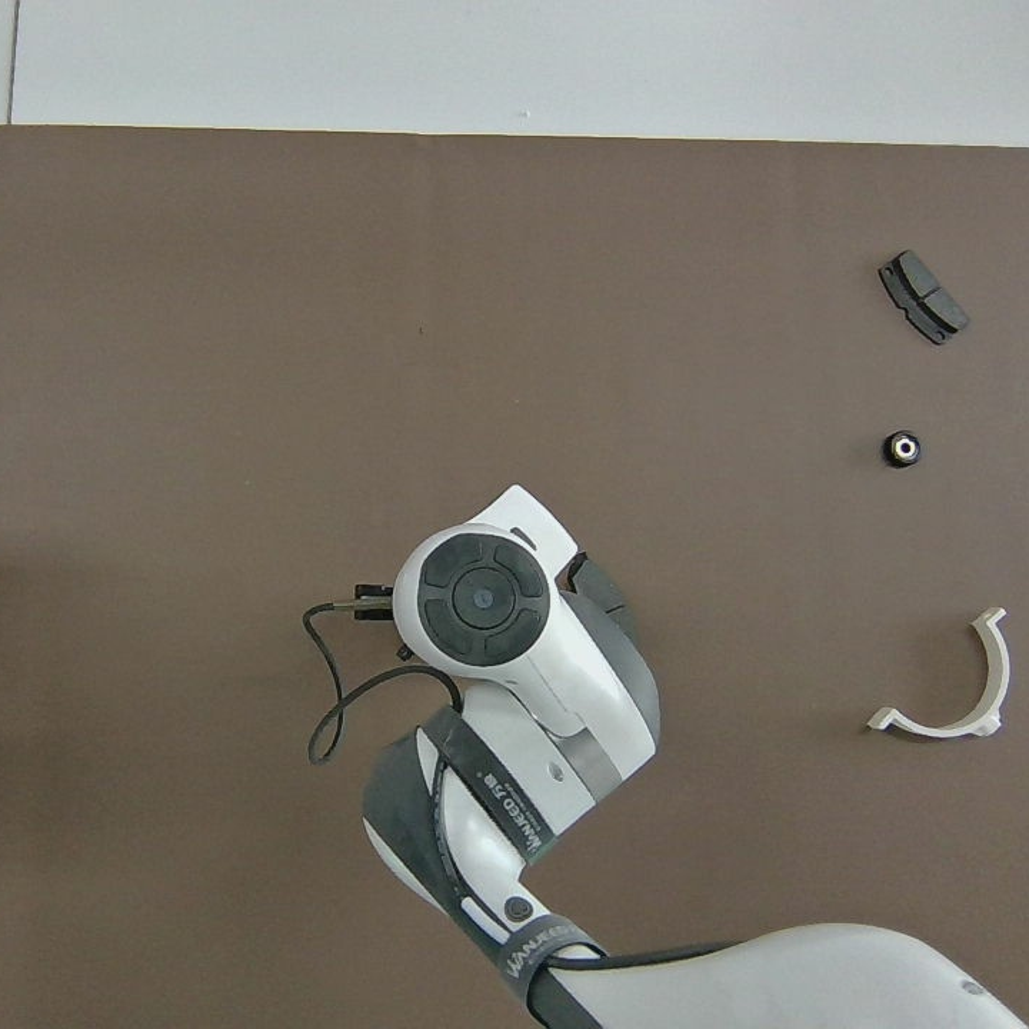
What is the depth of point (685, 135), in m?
0.934
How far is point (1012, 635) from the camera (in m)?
0.861
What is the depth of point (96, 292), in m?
0.900
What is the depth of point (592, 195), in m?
0.925
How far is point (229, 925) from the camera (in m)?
0.827
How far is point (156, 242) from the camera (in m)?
0.913
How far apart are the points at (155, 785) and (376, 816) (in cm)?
37.2
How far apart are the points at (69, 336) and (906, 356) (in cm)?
76.8
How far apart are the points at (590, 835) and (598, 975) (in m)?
0.415
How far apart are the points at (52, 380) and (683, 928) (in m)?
0.736
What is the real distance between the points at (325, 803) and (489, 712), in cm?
35.5
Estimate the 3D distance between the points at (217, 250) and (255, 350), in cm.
10.4
